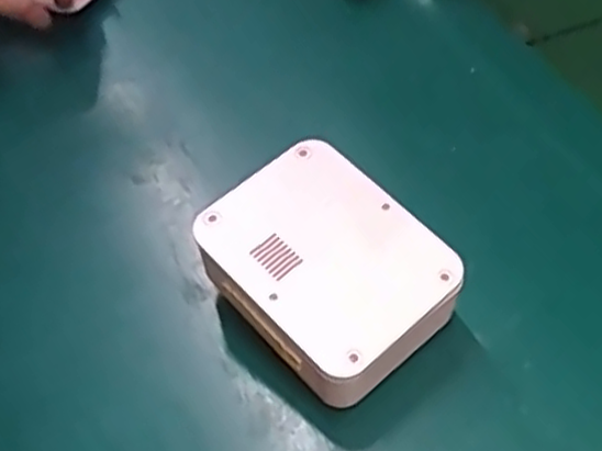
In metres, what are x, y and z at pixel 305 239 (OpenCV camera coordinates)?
(0.003, 0.008, 0.435)

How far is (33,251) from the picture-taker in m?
0.529

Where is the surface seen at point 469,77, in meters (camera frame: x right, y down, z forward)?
(0.123, -0.108, 0.580)

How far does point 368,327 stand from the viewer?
0.408 m

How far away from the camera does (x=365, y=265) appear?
427 mm

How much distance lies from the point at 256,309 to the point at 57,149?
24.7 centimetres

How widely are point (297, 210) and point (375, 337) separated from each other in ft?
0.280

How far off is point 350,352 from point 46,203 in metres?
0.258

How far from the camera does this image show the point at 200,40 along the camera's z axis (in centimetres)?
63.9

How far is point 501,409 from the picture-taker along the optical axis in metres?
0.429

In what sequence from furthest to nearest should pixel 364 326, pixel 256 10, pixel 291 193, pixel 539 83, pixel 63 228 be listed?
pixel 256 10 → pixel 539 83 → pixel 63 228 → pixel 291 193 → pixel 364 326

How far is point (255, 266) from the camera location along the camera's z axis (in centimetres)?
42.5

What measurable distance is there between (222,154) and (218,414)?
0.206 m

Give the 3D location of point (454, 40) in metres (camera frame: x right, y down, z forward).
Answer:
(0.118, -0.143, 0.612)

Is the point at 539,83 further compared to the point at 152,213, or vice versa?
the point at 539,83

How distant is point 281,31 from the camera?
63.9 cm

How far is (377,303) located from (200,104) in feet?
0.869

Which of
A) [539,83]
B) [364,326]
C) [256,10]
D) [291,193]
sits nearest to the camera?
[364,326]

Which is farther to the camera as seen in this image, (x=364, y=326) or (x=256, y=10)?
(x=256, y=10)

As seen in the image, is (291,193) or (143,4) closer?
(291,193)

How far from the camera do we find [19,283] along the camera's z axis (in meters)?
0.519

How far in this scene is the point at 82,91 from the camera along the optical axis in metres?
0.631

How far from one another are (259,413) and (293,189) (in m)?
0.124
